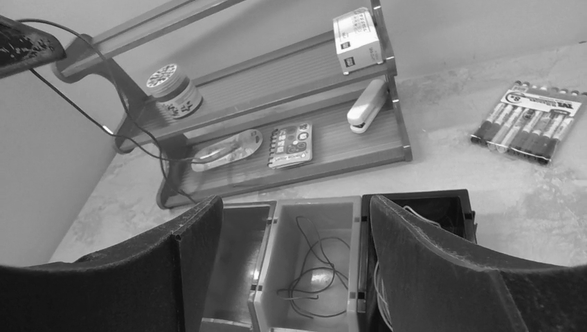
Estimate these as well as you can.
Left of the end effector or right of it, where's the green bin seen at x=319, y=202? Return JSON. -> {"value": "right"}
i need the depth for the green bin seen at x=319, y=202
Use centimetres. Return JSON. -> {"value_cm": 40.2}
